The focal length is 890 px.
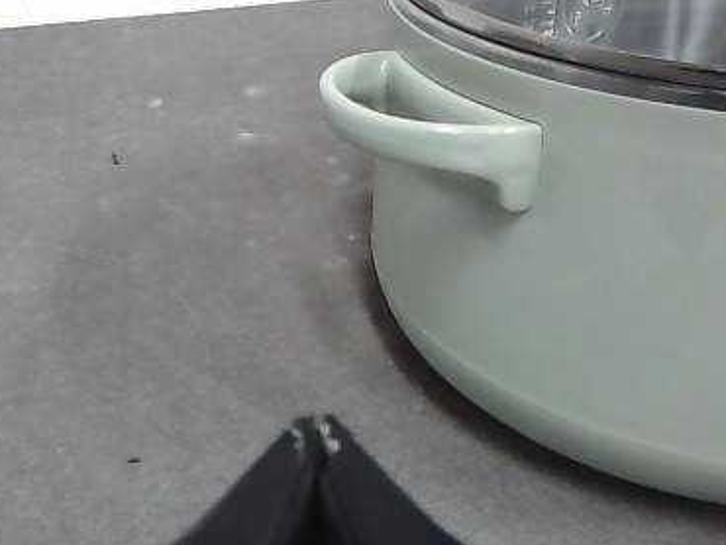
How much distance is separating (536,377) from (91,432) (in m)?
0.155

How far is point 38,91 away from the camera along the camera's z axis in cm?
59.4

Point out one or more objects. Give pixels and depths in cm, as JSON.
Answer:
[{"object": "steamer", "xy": [652, 265], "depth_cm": 22.3}]

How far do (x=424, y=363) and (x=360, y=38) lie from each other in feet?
1.296

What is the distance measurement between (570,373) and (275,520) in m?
0.170

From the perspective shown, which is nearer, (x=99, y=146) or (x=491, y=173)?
(x=491, y=173)

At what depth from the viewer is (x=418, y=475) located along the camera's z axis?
0.291 meters

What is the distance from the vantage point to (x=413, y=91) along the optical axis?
0.259 m

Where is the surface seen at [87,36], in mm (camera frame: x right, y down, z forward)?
(-219, -188, 698)

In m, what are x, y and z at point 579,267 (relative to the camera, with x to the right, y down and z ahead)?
(0.056, -0.001, 0.235)

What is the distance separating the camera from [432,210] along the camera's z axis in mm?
269

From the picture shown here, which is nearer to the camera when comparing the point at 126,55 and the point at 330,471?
the point at 330,471

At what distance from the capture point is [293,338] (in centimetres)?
35.4

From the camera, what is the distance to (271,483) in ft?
0.348

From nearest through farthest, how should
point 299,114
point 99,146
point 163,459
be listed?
point 163,459 → point 99,146 → point 299,114

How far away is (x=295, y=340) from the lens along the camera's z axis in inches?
13.90

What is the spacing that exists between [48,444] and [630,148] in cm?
21.2

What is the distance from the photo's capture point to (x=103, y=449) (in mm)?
301
